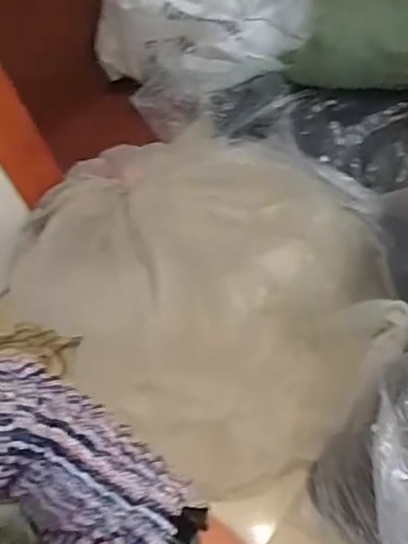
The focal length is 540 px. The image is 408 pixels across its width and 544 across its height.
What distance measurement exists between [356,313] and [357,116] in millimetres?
444

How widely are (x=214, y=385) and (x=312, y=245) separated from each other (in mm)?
247

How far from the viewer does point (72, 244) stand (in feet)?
2.866

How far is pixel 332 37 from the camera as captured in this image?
106.9 centimetres

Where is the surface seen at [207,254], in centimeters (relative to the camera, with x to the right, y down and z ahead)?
(0.9, -2.9, 85.0)

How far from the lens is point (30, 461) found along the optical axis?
332mm

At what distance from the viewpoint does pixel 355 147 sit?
992 mm

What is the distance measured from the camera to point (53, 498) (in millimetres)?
347

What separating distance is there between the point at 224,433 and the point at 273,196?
39.2cm

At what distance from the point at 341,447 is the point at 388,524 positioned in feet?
0.368

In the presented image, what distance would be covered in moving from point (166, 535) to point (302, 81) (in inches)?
37.97

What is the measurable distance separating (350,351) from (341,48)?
1.812 feet

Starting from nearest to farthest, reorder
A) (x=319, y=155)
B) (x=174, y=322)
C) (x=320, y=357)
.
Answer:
(x=174, y=322) → (x=320, y=357) → (x=319, y=155)

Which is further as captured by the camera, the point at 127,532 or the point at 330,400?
the point at 330,400

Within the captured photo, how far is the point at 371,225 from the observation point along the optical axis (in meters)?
0.874

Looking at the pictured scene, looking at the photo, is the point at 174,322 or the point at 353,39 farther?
the point at 353,39

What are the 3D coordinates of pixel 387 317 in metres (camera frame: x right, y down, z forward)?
(0.253, 0.061, 0.725)

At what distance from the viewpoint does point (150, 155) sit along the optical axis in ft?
3.319

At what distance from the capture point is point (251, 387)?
0.773m

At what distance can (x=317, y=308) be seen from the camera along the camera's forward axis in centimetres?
78.2

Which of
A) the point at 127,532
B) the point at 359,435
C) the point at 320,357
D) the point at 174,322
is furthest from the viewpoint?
the point at 320,357

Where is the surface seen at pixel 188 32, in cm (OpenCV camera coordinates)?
(-2.9, -49.5, 110.5)

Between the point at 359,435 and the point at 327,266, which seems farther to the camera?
the point at 327,266
